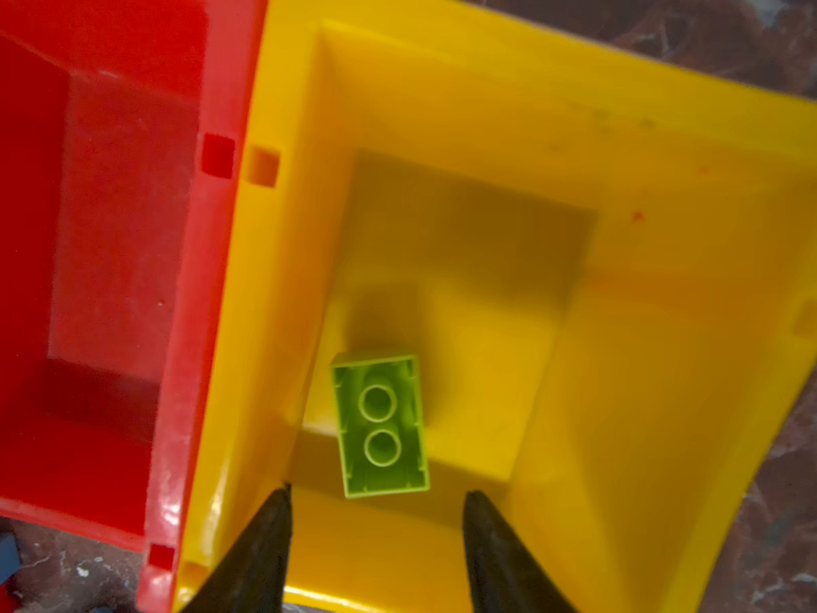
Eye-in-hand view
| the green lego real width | 1.2 in. |
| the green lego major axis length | 1.9 in. |
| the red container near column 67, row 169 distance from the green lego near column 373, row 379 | 6.0 in. |
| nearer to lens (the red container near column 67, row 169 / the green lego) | The green lego. |
